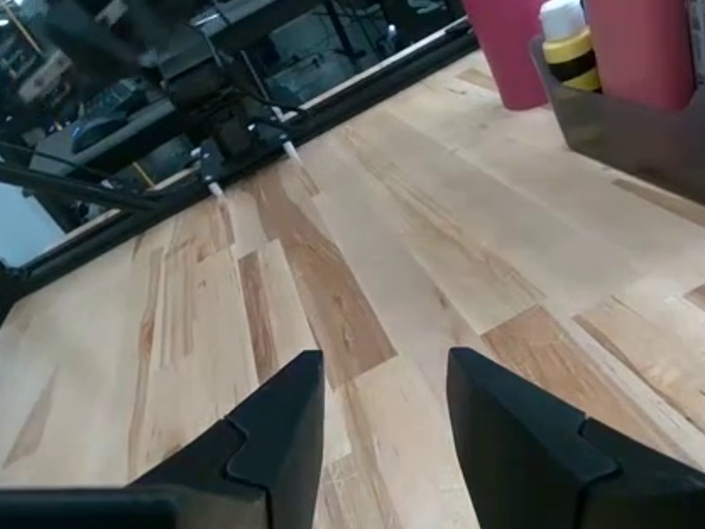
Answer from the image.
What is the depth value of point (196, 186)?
Estimated at 28.5 in.
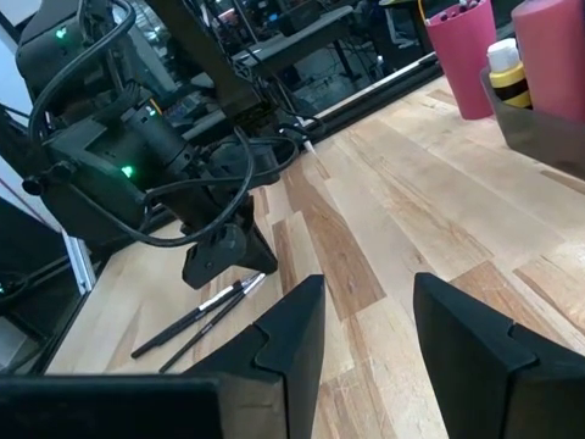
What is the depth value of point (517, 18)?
Estimated at 11.5 in.
